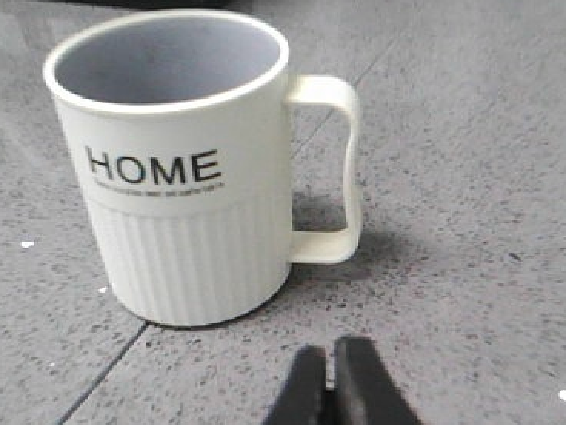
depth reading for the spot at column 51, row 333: 29.2 cm.
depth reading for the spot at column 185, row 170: 24.1 cm.
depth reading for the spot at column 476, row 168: 36.7 cm.
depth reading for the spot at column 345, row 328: 28.4 cm.
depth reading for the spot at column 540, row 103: 41.5 cm.
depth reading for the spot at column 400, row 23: 51.9 cm.
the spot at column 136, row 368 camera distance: 27.5 cm.
